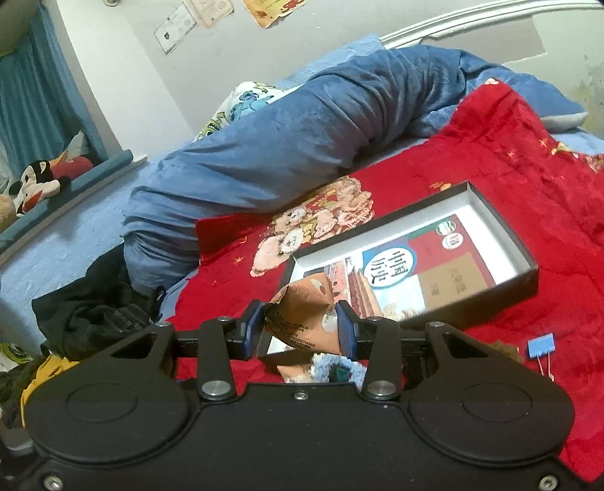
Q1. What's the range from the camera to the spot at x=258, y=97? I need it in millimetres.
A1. 955

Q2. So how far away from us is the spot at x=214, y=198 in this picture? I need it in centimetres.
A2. 72.2

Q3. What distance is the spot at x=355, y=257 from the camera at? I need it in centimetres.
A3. 43.4

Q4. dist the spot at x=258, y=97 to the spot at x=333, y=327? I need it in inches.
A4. 40.0

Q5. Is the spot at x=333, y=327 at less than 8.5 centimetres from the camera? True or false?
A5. False.

